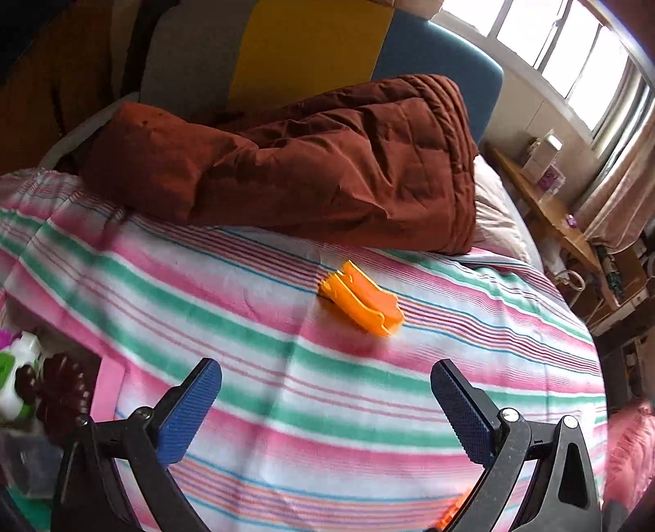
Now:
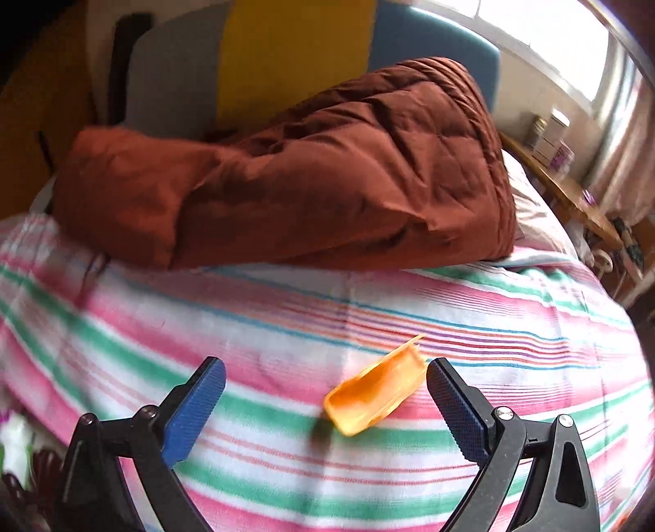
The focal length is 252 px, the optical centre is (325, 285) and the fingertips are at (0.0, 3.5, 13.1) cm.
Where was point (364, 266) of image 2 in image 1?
[333, 240]
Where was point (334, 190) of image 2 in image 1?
[317, 181]
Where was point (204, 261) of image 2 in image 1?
[215, 220]
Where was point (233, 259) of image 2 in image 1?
[236, 222]
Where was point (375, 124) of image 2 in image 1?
[361, 131]
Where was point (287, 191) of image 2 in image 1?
[283, 177]
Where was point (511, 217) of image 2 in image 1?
[468, 220]
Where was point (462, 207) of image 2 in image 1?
[419, 205]
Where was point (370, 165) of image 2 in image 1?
[348, 164]
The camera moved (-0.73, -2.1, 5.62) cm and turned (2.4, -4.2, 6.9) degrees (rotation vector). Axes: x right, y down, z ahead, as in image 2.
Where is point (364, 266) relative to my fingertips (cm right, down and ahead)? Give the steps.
Match in image 1: (333, 240)
Lens distortion: too large to triangulate
Depth: about 17.5 cm
Right of the camera = (x - centre x) * depth / focal length = (364 - 325) * 17.5 / 252 = 2.7 cm
Down from the camera = (y - centre y) * depth / focal length = (266 - 285) * 17.5 / 252 = -1.3 cm
Offset = (right, down, depth) - fingertips = (2.7, -1.3, 17.5) - (0.0, 3.5, 13.1) = (2.7, -4.8, 4.4) cm
Is that point where the fingertips would close? no
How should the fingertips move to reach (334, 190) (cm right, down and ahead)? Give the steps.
Match in image 1: (317, 181)
Lens distortion: too large to triangulate
Depth: about 14.4 cm
Right of the camera: about 0.5 cm
Down from the camera: about -5.7 cm
Offset = (right, down, depth) - fingertips = (0.5, -5.7, 14.4) - (0.0, 3.5, 13.1) = (0.5, -9.2, 1.3) cm
Is that point where the fingertips would close? no
